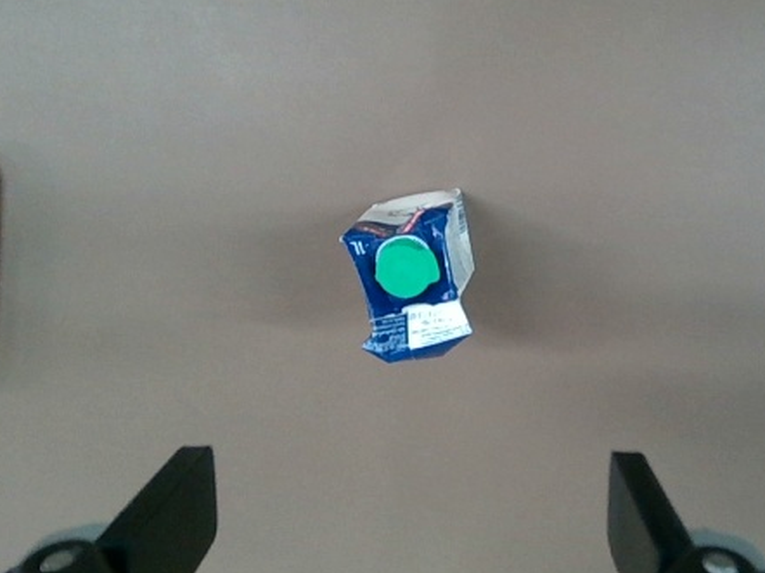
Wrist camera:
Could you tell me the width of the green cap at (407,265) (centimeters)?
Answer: 3.4 cm.
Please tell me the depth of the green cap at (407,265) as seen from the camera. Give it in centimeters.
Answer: 36.8 cm.
